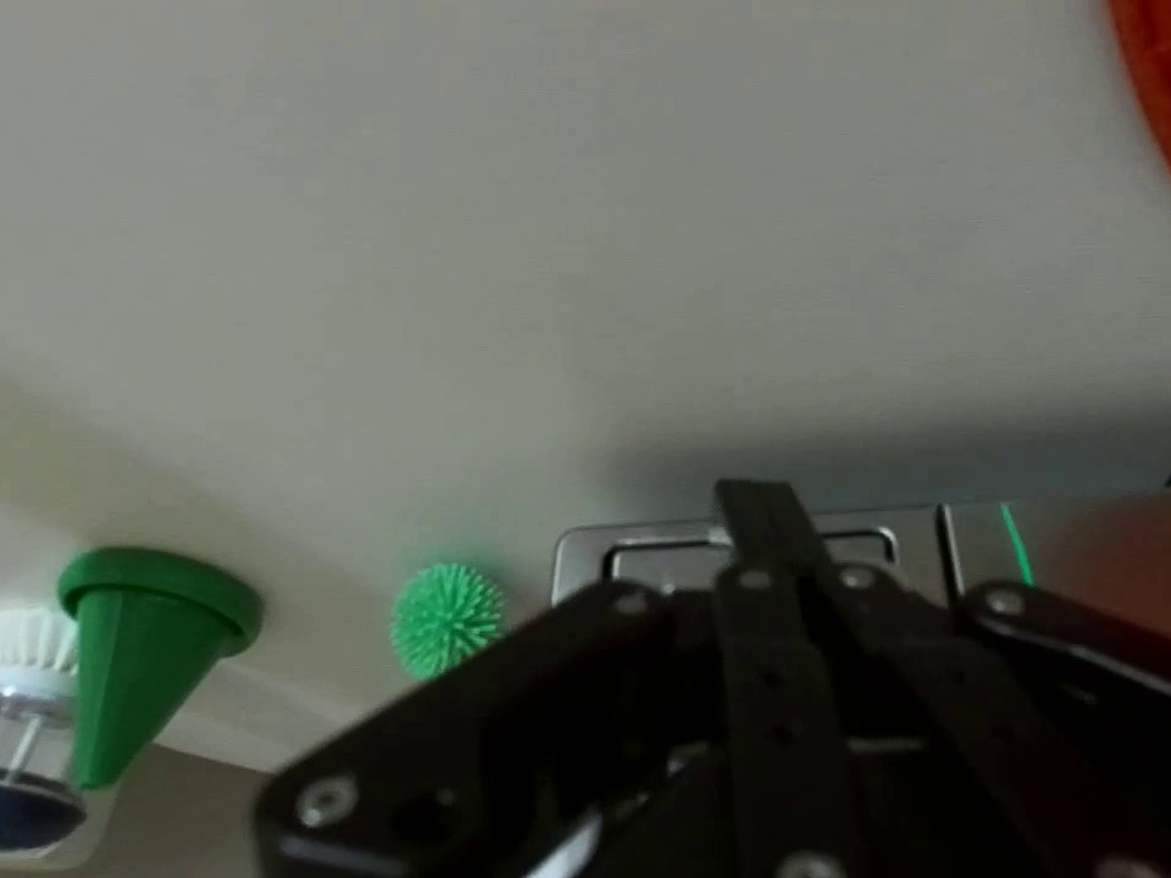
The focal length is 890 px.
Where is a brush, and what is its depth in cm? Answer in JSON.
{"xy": [16, 732], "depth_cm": 33.3}
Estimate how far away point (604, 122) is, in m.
0.155
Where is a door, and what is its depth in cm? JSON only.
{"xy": [1108, 568], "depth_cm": 18.5}
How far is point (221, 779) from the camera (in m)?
0.570
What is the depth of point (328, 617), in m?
0.342
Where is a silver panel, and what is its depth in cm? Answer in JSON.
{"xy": [598, 551], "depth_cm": 21.6}
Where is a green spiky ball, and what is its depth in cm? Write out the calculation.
Position in the image: (448, 617)
Edges: (393, 645), (497, 581)
Size in the image = √((497 - 393)² + (645 - 581)²) = 122 px
True size ≈ 3.8 cm
Depth = focal length · true size / size in the image = 890 · 3.8 / 122 = 27.7 cm
